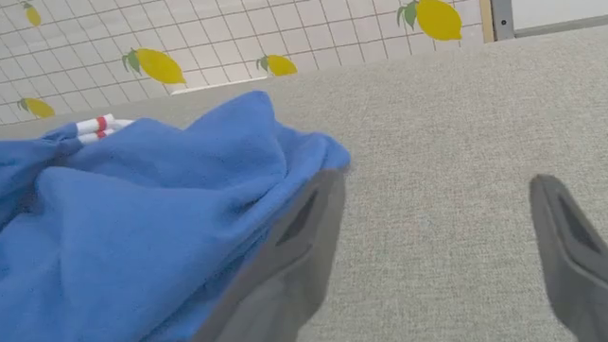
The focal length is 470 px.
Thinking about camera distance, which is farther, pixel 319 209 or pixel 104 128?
pixel 104 128

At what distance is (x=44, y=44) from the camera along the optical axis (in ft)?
3.581

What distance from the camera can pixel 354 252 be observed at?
0.225 meters

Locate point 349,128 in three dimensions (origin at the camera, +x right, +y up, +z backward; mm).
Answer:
(31, 28, -313)

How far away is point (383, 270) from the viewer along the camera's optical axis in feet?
0.691

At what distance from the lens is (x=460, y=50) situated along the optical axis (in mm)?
376

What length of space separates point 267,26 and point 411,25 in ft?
0.928

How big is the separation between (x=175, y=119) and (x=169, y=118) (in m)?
0.010

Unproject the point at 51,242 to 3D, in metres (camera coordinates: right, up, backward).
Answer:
(-0.112, -0.032, -0.249)

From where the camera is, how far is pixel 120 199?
229mm

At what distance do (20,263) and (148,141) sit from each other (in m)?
0.080

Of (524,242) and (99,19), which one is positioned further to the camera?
(99,19)

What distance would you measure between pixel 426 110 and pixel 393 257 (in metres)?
0.127

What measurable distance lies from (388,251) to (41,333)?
0.137 m

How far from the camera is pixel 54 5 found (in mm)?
1024

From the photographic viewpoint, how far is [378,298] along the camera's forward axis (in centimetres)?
20.1

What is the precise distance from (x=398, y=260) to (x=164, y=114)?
0.289m

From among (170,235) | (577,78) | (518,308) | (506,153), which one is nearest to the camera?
(518,308)

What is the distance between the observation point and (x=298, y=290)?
0.282 ft

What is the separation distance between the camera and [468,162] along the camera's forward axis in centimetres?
24.7

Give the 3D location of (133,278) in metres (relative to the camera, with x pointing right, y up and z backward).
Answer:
(-0.064, -0.042, -0.207)

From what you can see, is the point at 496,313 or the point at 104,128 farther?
the point at 104,128

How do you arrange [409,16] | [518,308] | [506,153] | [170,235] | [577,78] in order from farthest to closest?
[409,16] → [577,78] → [506,153] → [170,235] → [518,308]
